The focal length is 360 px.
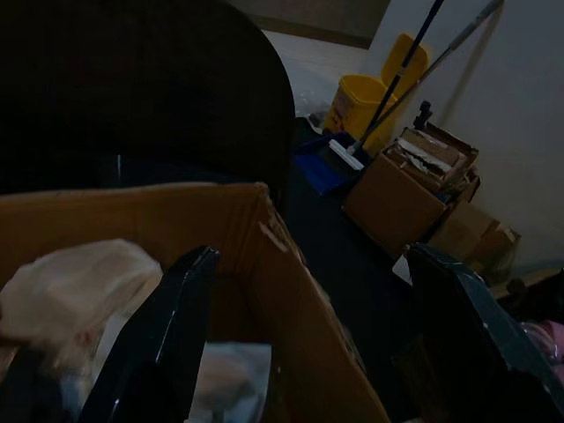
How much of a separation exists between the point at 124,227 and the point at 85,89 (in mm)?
150

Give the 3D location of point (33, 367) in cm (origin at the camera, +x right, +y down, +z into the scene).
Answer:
(-20.1, 12.5, 28.7)

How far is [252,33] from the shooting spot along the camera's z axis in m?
0.403

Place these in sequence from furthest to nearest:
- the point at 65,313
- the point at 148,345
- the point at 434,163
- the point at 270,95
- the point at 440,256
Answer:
1. the point at 434,163
2. the point at 270,95
3. the point at 65,313
4. the point at 440,256
5. the point at 148,345

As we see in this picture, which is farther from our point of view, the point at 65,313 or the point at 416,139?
the point at 416,139

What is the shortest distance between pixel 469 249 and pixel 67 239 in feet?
3.310

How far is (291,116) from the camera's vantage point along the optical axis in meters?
0.462

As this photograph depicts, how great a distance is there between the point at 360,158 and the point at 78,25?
117.0 cm

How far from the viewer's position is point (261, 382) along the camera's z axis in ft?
1.135

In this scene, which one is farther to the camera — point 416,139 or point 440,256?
point 416,139

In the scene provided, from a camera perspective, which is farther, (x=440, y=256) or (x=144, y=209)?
(x=144, y=209)

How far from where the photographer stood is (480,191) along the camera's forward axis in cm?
120.0

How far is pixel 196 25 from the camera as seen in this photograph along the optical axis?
375 mm

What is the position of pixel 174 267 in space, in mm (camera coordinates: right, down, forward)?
(-29, 15, 94)

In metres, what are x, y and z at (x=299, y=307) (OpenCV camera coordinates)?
(0.016, 0.109, 0.406)

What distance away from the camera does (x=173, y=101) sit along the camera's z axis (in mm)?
410

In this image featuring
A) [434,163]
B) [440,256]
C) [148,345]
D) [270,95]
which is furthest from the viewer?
[434,163]

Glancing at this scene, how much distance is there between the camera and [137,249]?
1.231 ft

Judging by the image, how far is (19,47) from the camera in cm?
33.3

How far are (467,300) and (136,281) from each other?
33.3 centimetres

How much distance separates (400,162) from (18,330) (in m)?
1.013

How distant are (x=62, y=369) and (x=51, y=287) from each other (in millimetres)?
69

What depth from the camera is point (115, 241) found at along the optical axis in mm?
373
